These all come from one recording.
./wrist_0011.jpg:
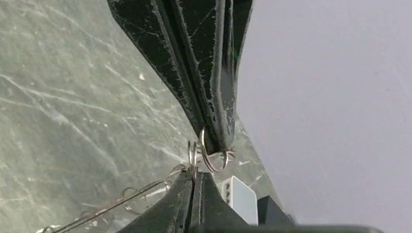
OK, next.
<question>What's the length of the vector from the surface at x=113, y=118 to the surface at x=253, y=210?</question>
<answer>10.8 inches</answer>
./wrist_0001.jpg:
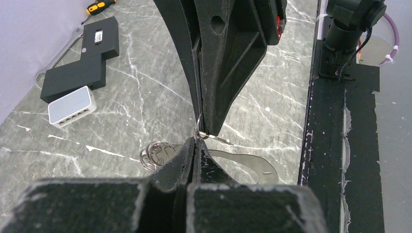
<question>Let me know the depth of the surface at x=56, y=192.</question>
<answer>1.3 inches</answer>
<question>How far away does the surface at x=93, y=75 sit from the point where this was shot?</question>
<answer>20.6 inches</answer>
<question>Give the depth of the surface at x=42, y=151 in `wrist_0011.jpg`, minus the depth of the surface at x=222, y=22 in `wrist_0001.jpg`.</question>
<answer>9.0 inches</answer>
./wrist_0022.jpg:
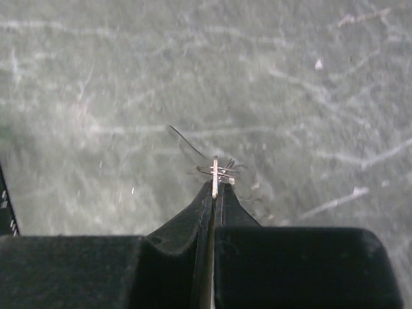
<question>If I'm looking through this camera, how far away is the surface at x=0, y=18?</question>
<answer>15.5 inches</answer>
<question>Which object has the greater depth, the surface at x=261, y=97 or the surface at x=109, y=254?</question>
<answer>The surface at x=261, y=97</answer>
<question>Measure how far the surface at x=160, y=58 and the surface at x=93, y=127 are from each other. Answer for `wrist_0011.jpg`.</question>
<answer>11.3 inches</answer>
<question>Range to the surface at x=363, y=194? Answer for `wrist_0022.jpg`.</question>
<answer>13.6 inches</answer>
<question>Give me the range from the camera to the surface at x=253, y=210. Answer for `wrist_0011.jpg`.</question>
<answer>21.7 inches</answer>
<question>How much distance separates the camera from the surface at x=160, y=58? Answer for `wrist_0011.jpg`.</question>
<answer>5.8 inches</answer>
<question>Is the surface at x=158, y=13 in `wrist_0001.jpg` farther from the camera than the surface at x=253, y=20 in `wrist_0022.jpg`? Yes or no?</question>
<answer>Yes</answer>
